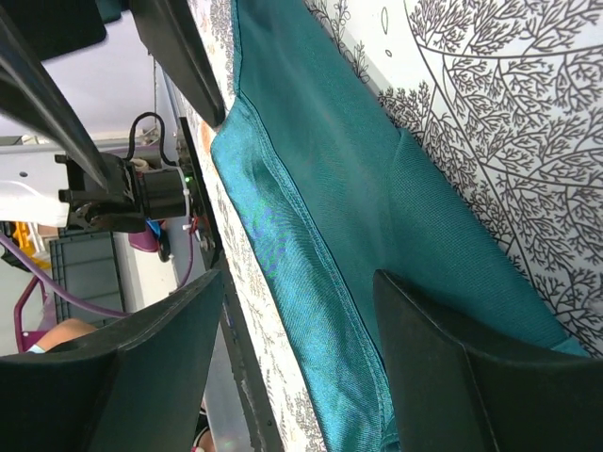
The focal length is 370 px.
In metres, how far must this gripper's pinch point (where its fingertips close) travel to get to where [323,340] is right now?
0.059

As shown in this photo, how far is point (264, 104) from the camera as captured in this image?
0.690 ft

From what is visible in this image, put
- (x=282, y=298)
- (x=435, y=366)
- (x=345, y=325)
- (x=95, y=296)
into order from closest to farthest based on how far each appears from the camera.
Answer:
(x=435, y=366) < (x=345, y=325) < (x=282, y=298) < (x=95, y=296)

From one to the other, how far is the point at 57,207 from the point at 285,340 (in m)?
0.279

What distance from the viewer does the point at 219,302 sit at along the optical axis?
0.458 feet

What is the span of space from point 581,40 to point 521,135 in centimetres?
2.3

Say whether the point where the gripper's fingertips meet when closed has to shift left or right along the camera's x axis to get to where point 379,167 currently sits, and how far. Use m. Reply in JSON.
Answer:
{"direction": "right", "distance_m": 0.029}

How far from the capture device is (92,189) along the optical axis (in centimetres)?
38.3

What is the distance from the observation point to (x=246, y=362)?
0.396 metres

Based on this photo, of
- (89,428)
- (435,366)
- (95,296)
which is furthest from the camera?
(95,296)

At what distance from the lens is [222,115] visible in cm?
14.0

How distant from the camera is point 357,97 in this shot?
0.139m

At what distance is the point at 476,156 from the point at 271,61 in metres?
0.126

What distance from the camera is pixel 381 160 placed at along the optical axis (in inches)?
5.10

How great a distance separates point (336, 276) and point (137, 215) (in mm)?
323

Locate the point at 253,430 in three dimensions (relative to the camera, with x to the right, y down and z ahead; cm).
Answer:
(-5.3, 22.2, 40.7)

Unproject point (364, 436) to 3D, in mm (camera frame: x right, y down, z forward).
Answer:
(29, 97, 172)

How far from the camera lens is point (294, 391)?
27.2 cm

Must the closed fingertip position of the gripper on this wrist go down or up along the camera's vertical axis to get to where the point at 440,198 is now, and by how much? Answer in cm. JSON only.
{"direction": "up", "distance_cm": 2.9}

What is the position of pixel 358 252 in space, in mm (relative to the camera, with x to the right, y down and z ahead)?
(24, 10, 158)

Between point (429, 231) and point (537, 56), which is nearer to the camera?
point (537, 56)

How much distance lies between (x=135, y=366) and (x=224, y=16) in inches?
11.03

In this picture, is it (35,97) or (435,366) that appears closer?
(435,366)

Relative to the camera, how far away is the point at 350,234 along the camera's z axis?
0.160 m

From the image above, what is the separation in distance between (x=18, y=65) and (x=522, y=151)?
5.69 inches

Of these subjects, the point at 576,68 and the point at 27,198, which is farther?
the point at 27,198

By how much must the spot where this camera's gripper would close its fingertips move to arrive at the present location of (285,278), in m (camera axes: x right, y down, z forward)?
(-0.008, 0.009, 0.068)
